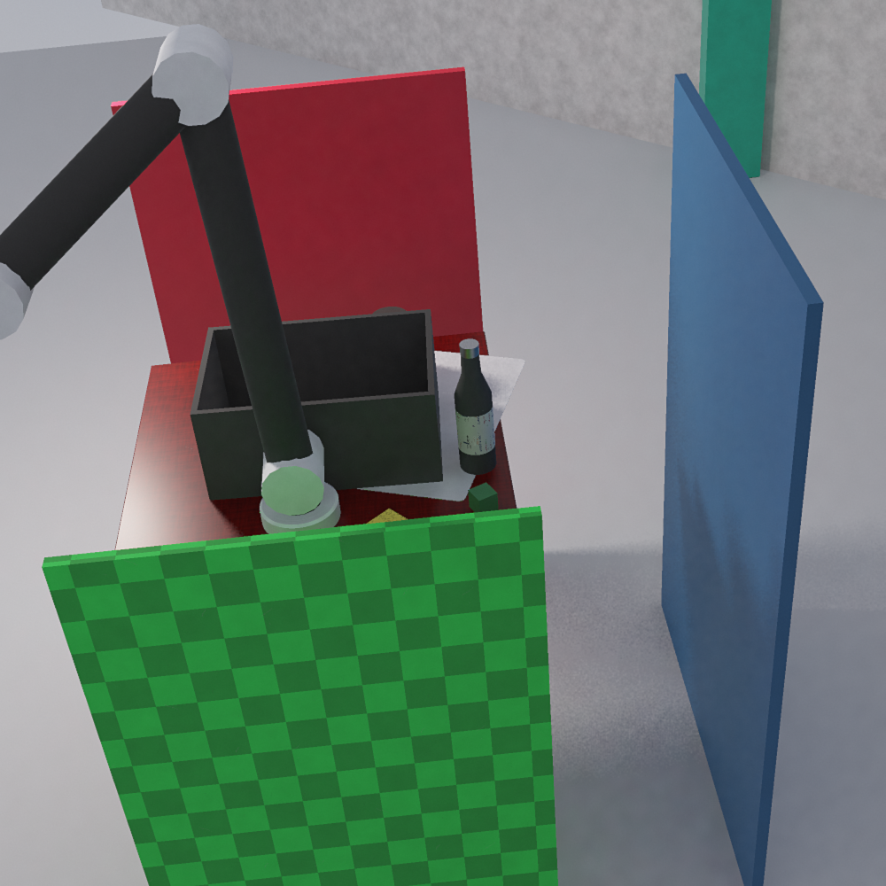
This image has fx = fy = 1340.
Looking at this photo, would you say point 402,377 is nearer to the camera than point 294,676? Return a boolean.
False
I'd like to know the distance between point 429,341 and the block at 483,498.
~0.29 meters
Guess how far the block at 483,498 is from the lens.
2.07 meters from the camera.
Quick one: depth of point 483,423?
It's roughly 2.12 meters from the lens.
